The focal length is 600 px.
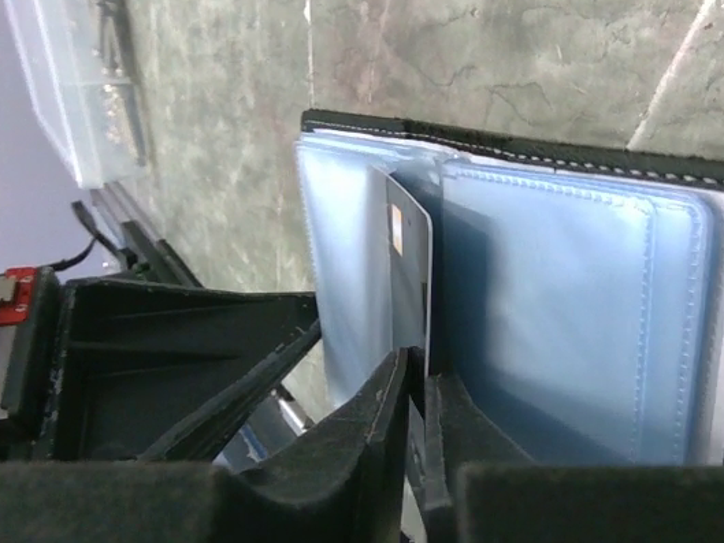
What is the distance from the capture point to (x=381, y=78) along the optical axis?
160 mm

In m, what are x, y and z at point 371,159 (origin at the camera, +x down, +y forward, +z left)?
(-0.028, 0.149, -0.003)

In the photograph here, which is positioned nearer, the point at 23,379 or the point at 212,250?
the point at 23,379

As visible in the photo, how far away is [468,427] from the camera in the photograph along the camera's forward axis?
9.2 cm

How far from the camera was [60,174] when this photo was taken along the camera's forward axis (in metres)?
0.685

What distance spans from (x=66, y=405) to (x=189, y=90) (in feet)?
0.621

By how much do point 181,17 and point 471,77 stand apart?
0.212 m

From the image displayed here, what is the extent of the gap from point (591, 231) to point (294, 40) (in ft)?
0.446

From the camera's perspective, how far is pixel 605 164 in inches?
3.94

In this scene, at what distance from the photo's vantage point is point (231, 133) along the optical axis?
27.2cm

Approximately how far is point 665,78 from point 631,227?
0.96 inches

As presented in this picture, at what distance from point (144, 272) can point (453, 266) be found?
0.381 meters

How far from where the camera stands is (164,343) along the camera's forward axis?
0.197 metres

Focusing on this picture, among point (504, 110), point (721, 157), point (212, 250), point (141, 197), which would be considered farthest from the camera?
point (141, 197)

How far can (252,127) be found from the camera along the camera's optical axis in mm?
251

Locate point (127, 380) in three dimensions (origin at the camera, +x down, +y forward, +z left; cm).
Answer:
(3.3, 19.0, 7.0)

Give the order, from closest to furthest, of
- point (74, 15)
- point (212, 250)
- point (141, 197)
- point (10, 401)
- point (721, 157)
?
1. point (721, 157)
2. point (10, 401)
3. point (212, 250)
4. point (74, 15)
5. point (141, 197)

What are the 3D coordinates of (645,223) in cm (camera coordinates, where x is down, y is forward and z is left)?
(-0.8, 8.8, -4.4)

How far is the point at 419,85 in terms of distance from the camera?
0.146 metres

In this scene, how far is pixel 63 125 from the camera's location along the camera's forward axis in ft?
1.393

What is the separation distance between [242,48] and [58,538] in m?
0.230

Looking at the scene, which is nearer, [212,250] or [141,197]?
[212,250]

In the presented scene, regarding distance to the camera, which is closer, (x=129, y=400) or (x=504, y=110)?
(x=504, y=110)
